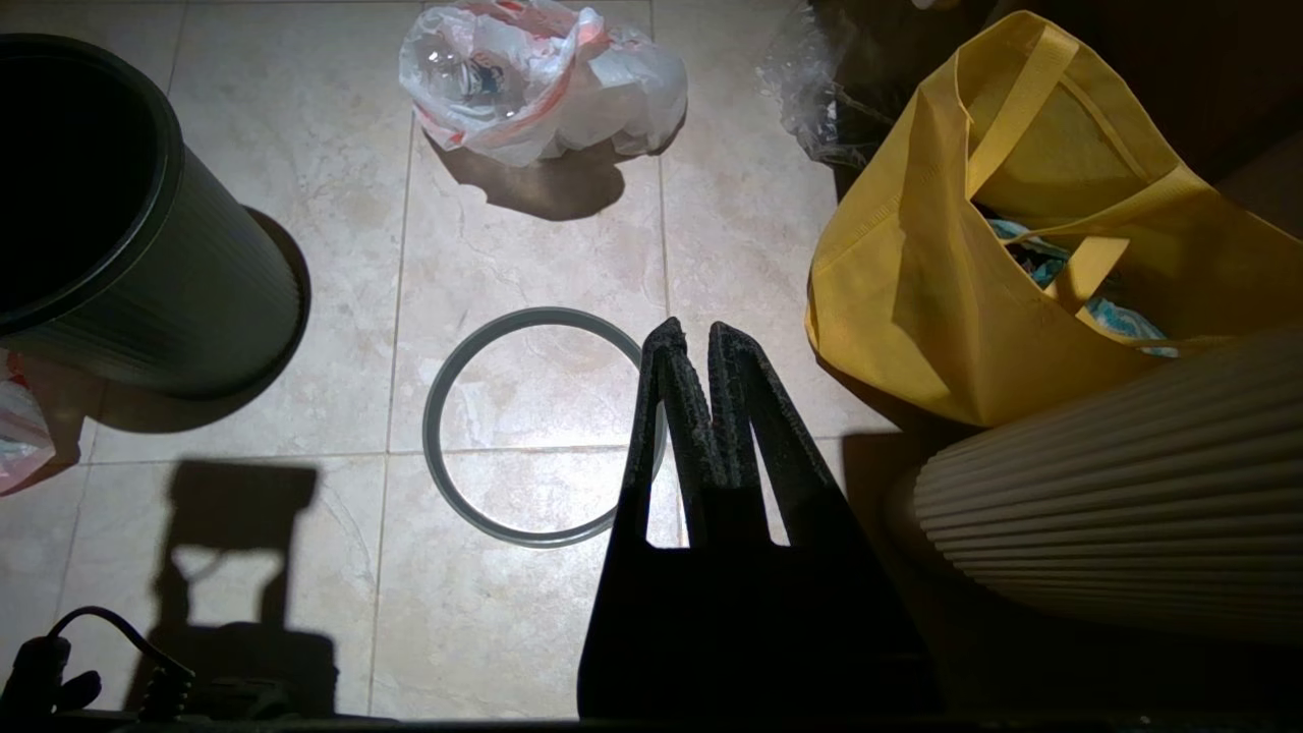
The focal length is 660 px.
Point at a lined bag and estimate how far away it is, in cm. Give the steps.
Location: (1024, 135)
Edges: (920, 405), (1164, 141)
Span in the image = √((1164 - 920)² + (405 - 141)²) = 359 px
True span ≈ 28.3 cm
Distance from the camera = focal length · true span / span in the image = 660 · 28.3 / 359 = 52.0 cm
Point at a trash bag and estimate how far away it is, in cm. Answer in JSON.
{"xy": [531, 79], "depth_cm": 59.0}
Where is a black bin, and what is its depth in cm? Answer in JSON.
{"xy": [151, 296], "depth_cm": 50.6}
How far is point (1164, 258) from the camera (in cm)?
48.5
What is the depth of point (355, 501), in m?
0.672
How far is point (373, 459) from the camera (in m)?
0.685
